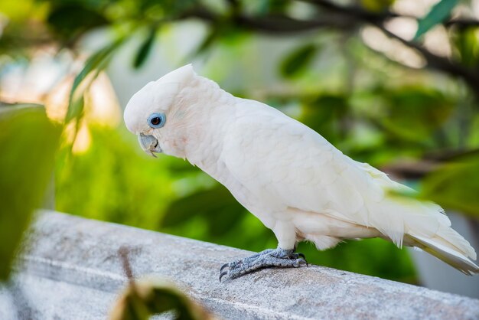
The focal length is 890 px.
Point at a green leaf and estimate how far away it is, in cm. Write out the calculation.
Location: (83, 75)
Edges: (65, 122), (120, 37)
Size in pixels = √((120 − 65)² + (122 − 37)²) = 101 px
Physical size ≈ 9.5 cm
Distance = focal length × physical size ÷ size in pixels = 890 × 9.5 ÷ 101 = 83.7 cm
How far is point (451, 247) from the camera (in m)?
0.84
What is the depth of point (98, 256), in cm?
98.8
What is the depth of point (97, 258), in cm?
98.1
